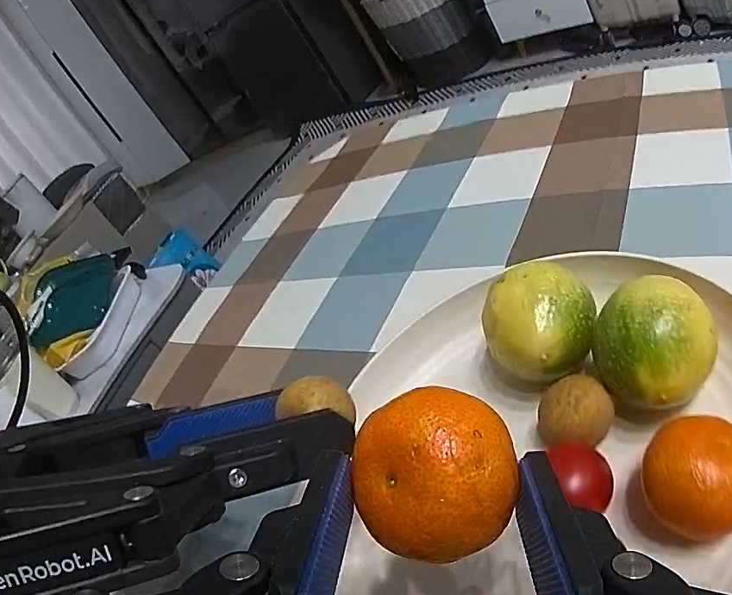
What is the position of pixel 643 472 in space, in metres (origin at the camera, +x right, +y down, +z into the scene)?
(0.088, 0.056, 0.146)

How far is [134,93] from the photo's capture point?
3.10 m

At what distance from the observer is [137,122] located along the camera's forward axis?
10.567 feet

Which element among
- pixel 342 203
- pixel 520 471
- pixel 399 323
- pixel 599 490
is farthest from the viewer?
pixel 342 203

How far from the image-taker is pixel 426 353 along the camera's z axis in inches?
10.12

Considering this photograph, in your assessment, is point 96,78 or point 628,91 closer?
point 628,91

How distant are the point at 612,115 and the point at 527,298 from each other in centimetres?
24.4

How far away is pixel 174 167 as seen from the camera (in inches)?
135.62

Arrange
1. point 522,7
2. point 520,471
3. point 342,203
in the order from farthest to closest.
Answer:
point 522,7
point 342,203
point 520,471

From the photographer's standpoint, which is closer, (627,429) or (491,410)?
(491,410)

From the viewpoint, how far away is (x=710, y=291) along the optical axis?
0.590 ft

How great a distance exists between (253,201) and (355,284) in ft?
6.23

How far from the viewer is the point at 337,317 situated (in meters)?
0.35

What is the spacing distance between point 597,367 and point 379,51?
229.1 cm

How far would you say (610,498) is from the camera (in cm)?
15.6

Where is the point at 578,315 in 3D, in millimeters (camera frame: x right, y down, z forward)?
(82, 6, 194)

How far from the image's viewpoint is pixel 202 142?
10.699 ft

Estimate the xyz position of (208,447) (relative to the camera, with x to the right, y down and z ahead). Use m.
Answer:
(-0.047, 0.043, 0.146)

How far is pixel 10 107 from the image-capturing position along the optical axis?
2.90 m

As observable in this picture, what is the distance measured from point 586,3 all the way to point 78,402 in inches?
72.19

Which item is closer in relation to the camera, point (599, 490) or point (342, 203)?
point (599, 490)

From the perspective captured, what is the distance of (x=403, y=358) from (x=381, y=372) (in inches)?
0.52

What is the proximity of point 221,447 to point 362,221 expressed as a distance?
0.30 metres
